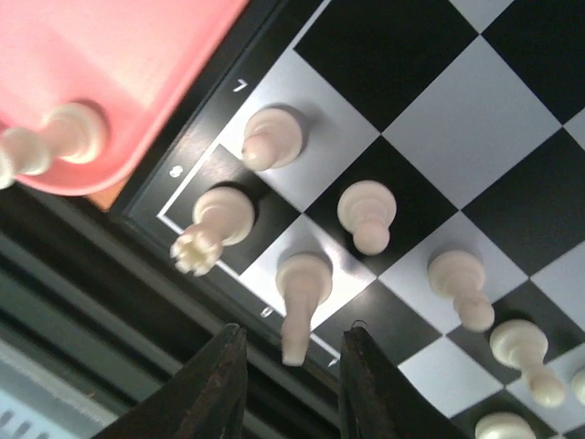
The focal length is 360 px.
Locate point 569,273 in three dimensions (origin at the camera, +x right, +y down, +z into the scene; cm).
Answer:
(8.1, 1.6, 10.4)

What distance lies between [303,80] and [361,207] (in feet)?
0.118

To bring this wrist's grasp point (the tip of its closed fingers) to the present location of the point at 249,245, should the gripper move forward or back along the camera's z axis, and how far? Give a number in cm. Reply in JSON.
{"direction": "forward", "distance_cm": 1.9}

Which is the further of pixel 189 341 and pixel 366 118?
pixel 189 341

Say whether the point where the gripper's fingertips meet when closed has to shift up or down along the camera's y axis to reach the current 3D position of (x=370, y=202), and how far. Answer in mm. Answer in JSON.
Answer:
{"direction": "up", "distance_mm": 38}

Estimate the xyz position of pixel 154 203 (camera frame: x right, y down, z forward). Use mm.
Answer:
(-43, -5, 112)

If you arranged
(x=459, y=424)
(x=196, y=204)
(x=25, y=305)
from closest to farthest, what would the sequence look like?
(x=196, y=204), (x=459, y=424), (x=25, y=305)

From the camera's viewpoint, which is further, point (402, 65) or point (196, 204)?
point (196, 204)

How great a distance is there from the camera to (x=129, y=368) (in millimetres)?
170

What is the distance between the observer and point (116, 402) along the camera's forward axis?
0.594ft

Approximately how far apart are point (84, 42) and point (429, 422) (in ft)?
0.431

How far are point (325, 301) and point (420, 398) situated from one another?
0.176 feet

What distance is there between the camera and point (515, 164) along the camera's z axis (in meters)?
0.094

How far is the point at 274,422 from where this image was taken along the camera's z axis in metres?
0.179

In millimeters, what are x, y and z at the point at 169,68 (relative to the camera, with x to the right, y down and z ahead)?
(-38, -46, 108)

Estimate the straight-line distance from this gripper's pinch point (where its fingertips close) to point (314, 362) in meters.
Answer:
0.040

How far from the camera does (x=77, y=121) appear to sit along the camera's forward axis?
11.1 centimetres

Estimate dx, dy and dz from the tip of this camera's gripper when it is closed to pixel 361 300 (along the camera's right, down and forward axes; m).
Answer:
(0.021, -0.007, 0.021)

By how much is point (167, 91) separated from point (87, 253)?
3.87 inches

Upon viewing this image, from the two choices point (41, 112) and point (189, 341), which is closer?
point (41, 112)

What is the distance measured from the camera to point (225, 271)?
119 mm

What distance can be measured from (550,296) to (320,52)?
0.099 metres

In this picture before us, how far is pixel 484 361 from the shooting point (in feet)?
0.395

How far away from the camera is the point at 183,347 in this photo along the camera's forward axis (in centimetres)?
17.2

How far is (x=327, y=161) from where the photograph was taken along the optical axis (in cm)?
10.0

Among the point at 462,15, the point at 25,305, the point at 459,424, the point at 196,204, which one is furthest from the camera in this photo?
the point at 25,305
